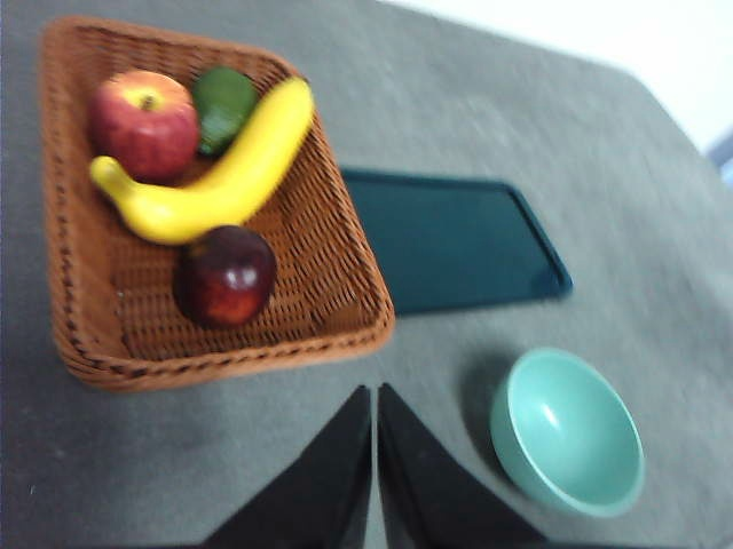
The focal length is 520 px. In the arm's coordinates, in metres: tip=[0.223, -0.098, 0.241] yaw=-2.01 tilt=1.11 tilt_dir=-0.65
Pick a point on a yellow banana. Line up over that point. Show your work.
Yellow banana: at (212, 172)
Where the gripper would land: below the image
Offset right in the image: about -0.061 m
Offset up in the image: about 0.241 m
Image right, in the arm's axes = (cos(yaw), sin(yaw)) = (cos(-2.01), sin(-2.01)) = (-0.425, -0.905)
Image up, in the arm's axes = (-sin(yaw), cos(yaw)) = (0.905, -0.425)
Move = offset right * image right + offset up * image up = -0.061 * (-0.425, -0.905) + 0.241 * (0.905, -0.425) = (0.244, -0.047) m
Target = tip + move = (0.223, -0.098) + (0.244, -0.047) = (0.467, -0.145) m
Length of the move = sqrt(0.244^2 + (-0.047)^2) = 0.248 m
Lined up to begin with (within 0.02 m)? 0.248 >= 0.02, so no
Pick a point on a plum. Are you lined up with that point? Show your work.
Plum: at (226, 276)
Where the gripper would land: below the image
Offset right in the image: about -0.036 m
Offset up in the image: about 0.142 m
Image right, in the arm's axes = (cos(yaw), sin(yaw)) = (cos(-2.01), sin(-2.01)) = (-0.425, -0.905)
Image up, in the arm's axes = (-sin(yaw), cos(yaw)) = (0.905, -0.425)
Move = offset right * image right + offset up * image up = -0.036 * (-0.425, -0.905) + 0.142 * (0.905, -0.425) = (0.144, -0.028) m
Target = tip + move = (0.223, -0.098) + (0.144, -0.028) = (0.367, -0.126) m
Length of the move = sqrt(0.144^2 + (-0.028)^2) = 0.147 m
Lined up (within 0.02 m)? 0.147 >= 0.02, so no
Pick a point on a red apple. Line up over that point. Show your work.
Red apple: at (146, 121)
Where the gripper would land: below the image
Offset right in the image: about -0.106 m
Offset up in the image: about 0.233 m
Image right, in the arm's axes = (cos(yaw), sin(yaw)) = (cos(-2.01), sin(-2.01)) = (-0.425, -0.905)
Image up, in the arm's axes = (-sin(yaw), cos(yaw)) = (0.905, -0.425)
Move = offset right * image right + offset up * image up = -0.106 * (-0.425, -0.905) + 0.233 * (0.905, -0.425) = (0.256, -0.003) m
Target = tip + move = (0.223, -0.098) + (0.256, -0.003) = (0.479, -0.101) m
Length of the move = sqrt(0.256^2 + (-0.003)^2) = 0.256 m
Lined up to begin with (within 0.02 m)? 0.256 >= 0.02, so no
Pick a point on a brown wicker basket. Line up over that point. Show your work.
Brown wicker basket: at (345, 247)
Where the gripper would land: below the image
Offset right in the image: about 0.040 m
Offset up in the image: about 0.203 m
Image right, in the arm's axes = (cos(yaw), sin(yaw)) = (cos(-2.01), sin(-2.01)) = (-0.425, -0.905)
Image up, in the arm's axes = (-sin(yaw), cos(yaw)) = (0.905, -0.425)
Move = offset right * image right + offset up * image up = 0.040 * (-0.425, -0.905) + 0.203 * (0.905, -0.425) = (0.167, -0.122) m
Target = tip + move = (0.223, -0.098) + (0.167, -0.122) = (0.390, -0.220) m
Length of the move = sqrt(0.167^2 + (-0.122)^2) = 0.207 m
Lined up to begin with (within 0.02 m)? 0.207 >= 0.02, so no
